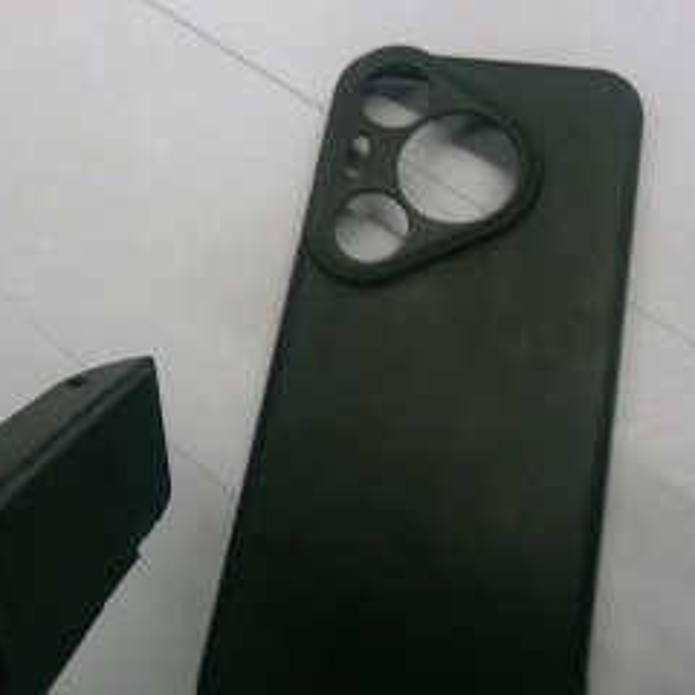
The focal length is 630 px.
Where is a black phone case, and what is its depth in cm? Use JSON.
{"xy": [409, 574], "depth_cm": 13.0}
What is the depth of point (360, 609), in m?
0.13
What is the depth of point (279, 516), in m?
0.14
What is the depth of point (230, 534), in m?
0.14
